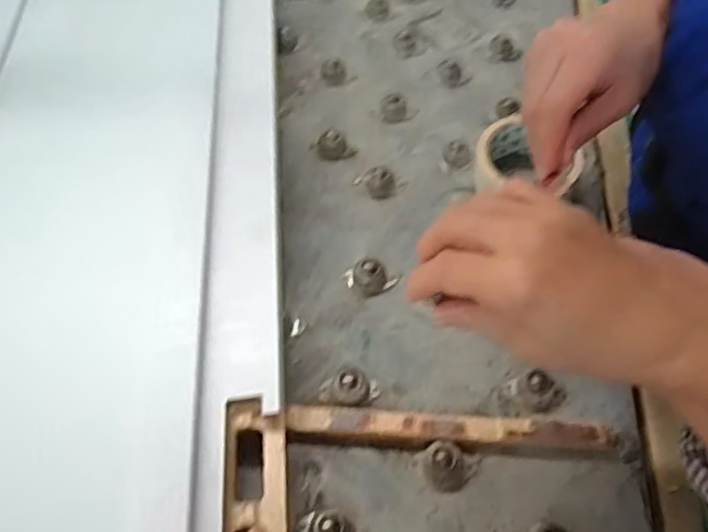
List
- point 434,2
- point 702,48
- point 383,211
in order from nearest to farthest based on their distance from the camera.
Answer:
point 702,48
point 383,211
point 434,2

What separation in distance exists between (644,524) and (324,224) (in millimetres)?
344

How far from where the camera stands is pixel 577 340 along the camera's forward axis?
10.45 inches

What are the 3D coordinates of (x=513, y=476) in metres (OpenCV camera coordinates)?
(0.111, 0.145, 0.436)

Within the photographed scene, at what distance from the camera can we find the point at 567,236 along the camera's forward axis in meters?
0.267

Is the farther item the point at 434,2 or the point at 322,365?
the point at 434,2

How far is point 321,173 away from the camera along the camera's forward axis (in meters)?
0.604

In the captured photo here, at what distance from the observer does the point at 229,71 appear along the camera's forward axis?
593mm

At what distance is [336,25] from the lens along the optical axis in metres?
0.713

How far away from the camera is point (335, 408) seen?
463 mm

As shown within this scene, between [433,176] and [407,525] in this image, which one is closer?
[407,525]

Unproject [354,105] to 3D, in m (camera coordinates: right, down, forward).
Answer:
(0.001, -0.162, 0.635)

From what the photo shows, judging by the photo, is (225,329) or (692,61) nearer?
(692,61)

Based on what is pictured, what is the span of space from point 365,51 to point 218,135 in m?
0.218

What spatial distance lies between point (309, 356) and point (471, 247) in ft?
0.792

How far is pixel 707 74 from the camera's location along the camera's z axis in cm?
32.7

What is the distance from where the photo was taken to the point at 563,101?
34.3 centimetres

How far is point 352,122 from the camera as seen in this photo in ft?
2.045

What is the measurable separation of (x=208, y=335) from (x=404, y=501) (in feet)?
0.580

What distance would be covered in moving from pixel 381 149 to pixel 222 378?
0.277 meters

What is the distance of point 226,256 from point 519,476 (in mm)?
266

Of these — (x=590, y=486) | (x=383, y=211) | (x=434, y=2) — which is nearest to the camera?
(x=590, y=486)

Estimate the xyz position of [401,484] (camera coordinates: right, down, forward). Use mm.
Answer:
(34, 150, 444)
